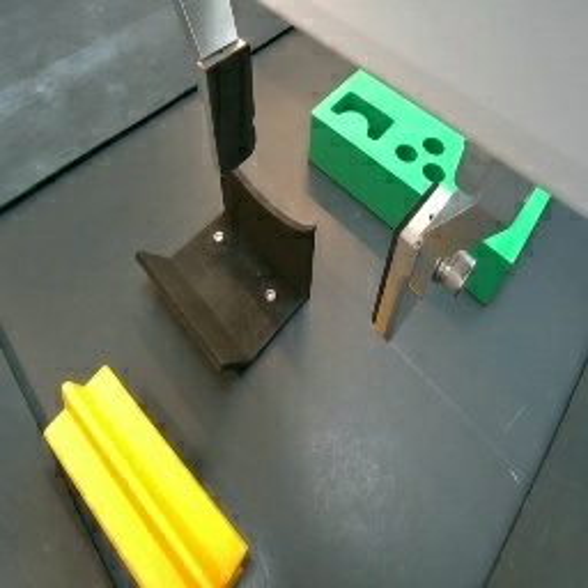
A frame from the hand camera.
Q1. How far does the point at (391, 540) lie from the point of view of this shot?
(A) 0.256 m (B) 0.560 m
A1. (A) 0.256 m

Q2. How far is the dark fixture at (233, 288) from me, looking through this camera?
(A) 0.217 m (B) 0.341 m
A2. (B) 0.341 m

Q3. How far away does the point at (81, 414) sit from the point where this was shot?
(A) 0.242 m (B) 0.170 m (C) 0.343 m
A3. (A) 0.242 m

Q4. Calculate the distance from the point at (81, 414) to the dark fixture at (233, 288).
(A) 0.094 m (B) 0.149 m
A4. (B) 0.149 m

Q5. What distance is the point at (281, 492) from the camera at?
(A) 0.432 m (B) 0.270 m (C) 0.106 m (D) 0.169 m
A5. (B) 0.270 m

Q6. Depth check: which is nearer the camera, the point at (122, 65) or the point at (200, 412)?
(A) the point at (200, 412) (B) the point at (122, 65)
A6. (A) the point at (200, 412)

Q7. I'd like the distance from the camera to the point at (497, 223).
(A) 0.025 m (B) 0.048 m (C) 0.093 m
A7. (C) 0.093 m

